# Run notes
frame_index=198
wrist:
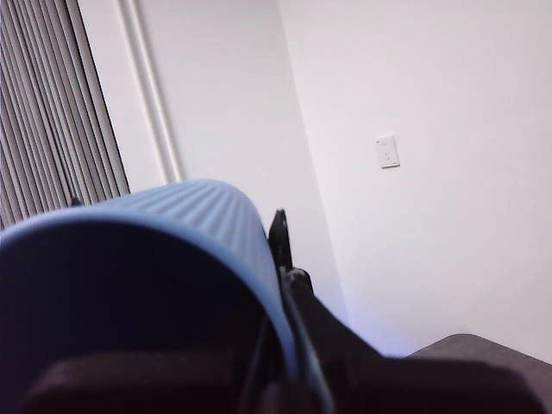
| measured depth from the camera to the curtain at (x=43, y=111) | 1.33m |
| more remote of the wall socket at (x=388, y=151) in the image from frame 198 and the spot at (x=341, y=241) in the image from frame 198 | The spot at (x=341, y=241) in the image from frame 198 |
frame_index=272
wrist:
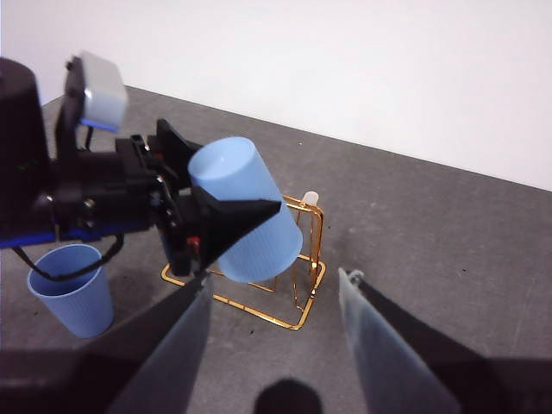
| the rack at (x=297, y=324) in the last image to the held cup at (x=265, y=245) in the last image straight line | 0.23m |
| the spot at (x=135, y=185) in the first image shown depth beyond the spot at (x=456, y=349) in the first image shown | 0.31m |
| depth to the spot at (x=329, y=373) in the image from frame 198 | 0.07m |
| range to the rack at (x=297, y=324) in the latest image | 0.53m |
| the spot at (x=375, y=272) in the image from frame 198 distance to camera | 1.30m |
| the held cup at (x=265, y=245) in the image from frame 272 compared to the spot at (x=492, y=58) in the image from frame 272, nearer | The held cup at (x=265, y=245) in the image from frame 272 |
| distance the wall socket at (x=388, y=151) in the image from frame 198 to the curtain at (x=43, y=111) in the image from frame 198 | 1.14m |
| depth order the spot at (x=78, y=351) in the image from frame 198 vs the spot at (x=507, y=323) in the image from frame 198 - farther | The spot at (x=507, y=323) in the image from frame 198 |
